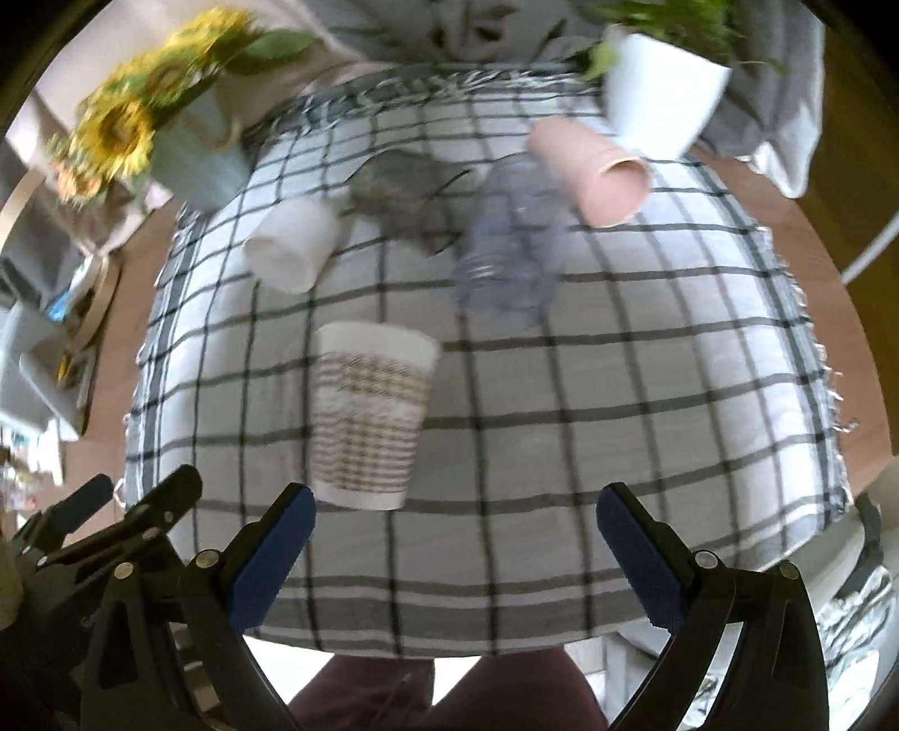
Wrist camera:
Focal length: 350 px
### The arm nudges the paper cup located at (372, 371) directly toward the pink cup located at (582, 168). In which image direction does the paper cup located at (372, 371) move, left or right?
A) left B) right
B

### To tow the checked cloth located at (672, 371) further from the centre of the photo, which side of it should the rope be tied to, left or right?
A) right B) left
A

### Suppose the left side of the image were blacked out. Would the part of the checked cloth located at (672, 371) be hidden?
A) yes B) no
B

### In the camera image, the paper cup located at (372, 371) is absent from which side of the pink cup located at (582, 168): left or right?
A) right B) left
A

